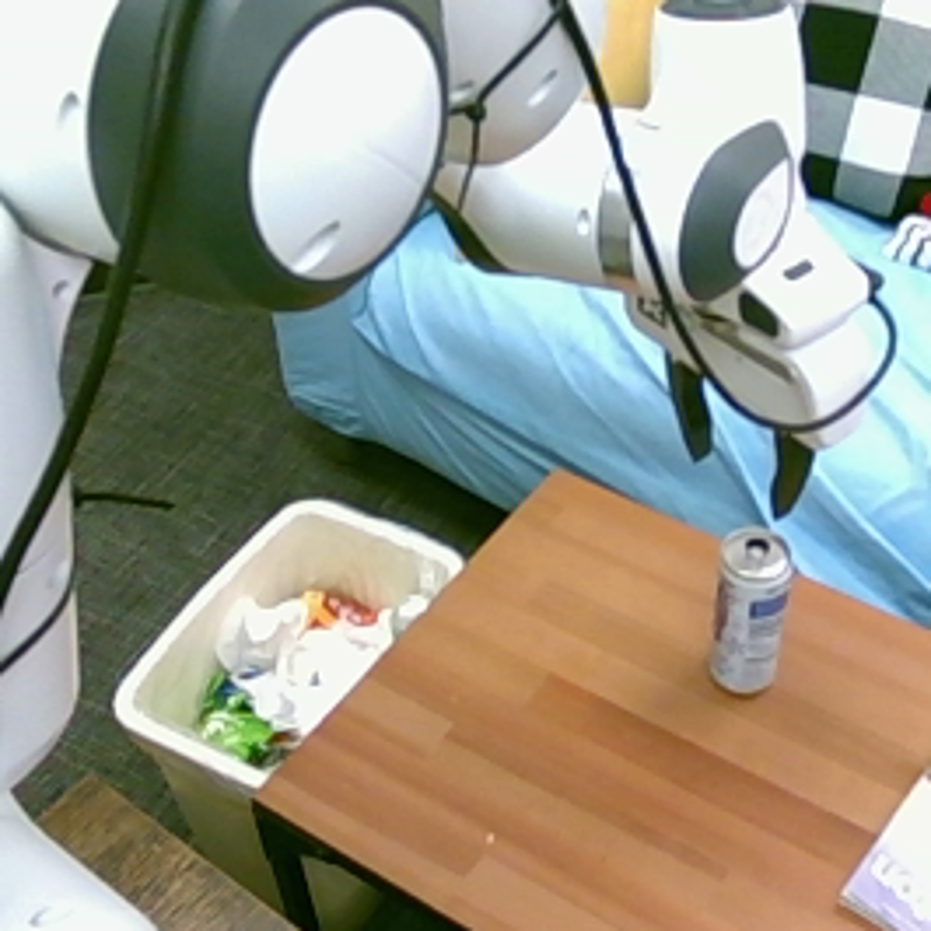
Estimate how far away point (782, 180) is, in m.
0.720
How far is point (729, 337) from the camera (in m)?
0.865
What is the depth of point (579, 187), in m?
0.705
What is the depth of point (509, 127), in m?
0.509
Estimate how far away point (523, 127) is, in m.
0.513
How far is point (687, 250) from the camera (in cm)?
69.0
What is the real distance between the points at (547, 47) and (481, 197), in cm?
23.8
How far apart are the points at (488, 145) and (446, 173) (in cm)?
16.7
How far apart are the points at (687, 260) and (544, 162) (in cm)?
9.2
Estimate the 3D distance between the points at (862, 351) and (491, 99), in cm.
38.5
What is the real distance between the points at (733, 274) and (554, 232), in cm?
9.4
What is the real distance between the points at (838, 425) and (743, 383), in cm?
7.6
